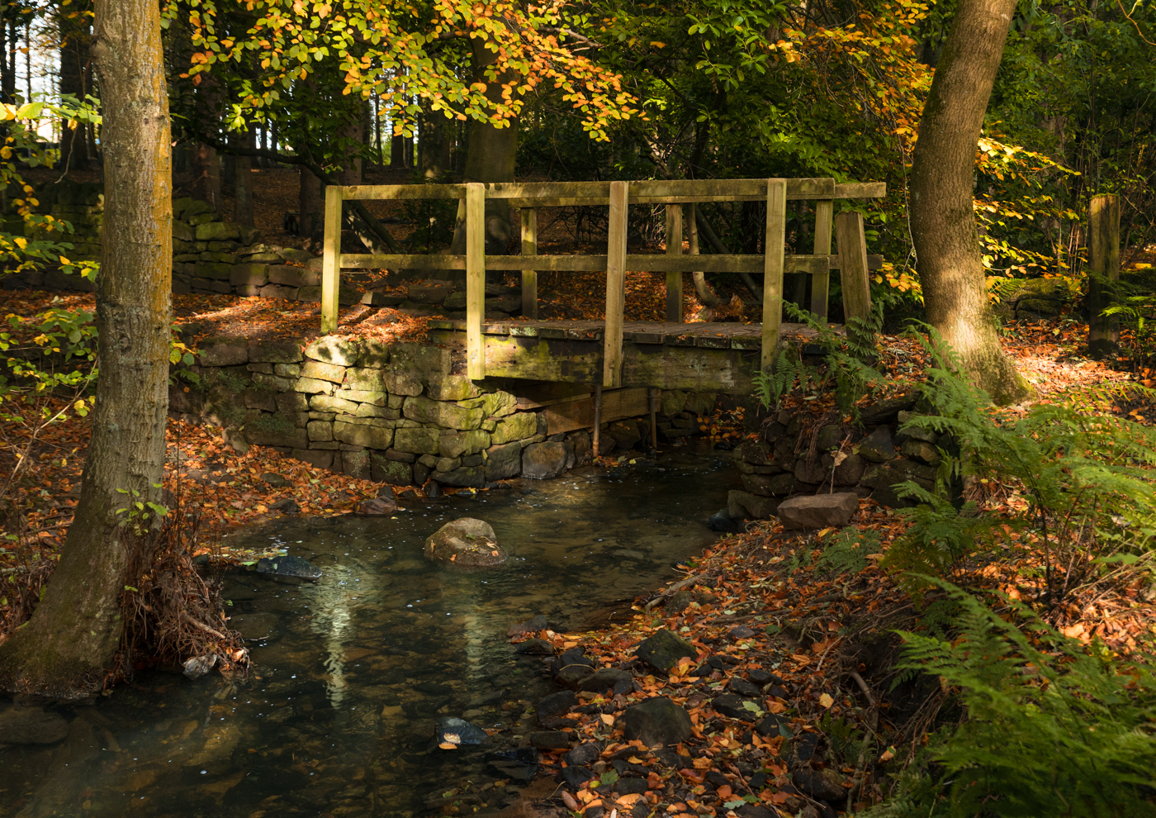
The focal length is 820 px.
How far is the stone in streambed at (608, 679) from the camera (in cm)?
481.6
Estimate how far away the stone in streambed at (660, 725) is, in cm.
414.5
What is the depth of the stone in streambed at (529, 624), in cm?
589.8
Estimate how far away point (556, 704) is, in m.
4.676
